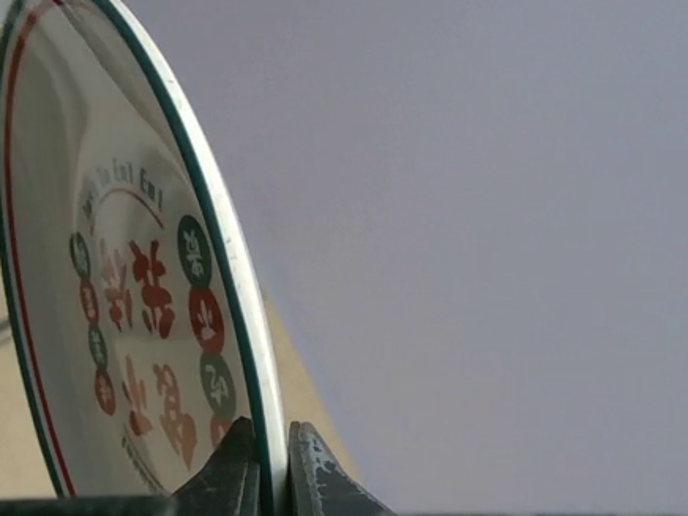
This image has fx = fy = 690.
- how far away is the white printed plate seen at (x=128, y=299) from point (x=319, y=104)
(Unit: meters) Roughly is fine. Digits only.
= 0.65
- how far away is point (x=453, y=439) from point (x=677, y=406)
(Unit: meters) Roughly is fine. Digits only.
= 0.23
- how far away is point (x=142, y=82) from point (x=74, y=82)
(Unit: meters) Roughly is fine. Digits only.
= 0.04
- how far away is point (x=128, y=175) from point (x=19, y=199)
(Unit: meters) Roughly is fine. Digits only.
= 0.07
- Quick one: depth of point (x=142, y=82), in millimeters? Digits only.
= 138
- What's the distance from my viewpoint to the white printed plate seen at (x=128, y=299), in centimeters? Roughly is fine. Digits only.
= 17
